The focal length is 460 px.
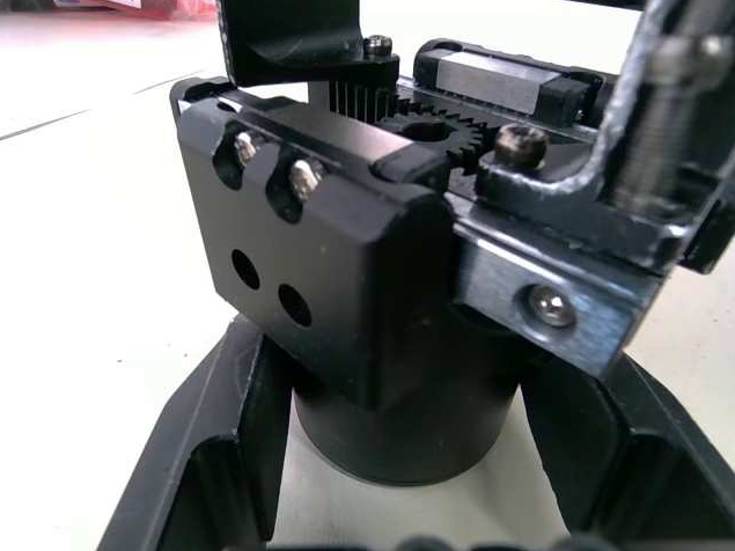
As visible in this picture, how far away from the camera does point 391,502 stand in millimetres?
87

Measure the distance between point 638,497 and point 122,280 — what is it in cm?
12.7

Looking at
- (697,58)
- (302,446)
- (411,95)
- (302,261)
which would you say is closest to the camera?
(697,58)

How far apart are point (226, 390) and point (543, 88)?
0.062 meters

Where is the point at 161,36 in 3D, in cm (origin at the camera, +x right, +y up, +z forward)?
(-14.4, 16.7, 31.4)

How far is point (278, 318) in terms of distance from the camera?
6.3cm

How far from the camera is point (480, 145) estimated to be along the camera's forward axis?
62 mm

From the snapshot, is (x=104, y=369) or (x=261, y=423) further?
(x=104, y=369)

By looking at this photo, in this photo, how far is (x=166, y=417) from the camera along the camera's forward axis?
2.38 inches

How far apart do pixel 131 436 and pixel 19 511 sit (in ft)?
0.068

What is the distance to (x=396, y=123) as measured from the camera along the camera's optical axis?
0.067 m

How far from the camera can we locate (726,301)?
0.136 metres

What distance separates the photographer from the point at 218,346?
0.224 ft

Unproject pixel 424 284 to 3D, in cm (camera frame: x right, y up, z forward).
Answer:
(0.6, -0.1, 5.3)

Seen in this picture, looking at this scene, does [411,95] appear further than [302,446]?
No

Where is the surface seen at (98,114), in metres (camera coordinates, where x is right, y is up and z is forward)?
(-0.128, 0.077, 0.214)

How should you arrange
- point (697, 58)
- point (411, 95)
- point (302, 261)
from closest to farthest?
point (697, 58)
point (302, 261)
point (411, 95)

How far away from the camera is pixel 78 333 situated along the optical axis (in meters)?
0.112

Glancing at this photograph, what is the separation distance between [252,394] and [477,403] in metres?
0.036

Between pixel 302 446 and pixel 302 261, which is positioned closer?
pixel 302 261

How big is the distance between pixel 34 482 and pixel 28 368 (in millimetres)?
30

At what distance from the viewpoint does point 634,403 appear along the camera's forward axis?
0.201 ft

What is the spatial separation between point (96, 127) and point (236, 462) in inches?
7.87
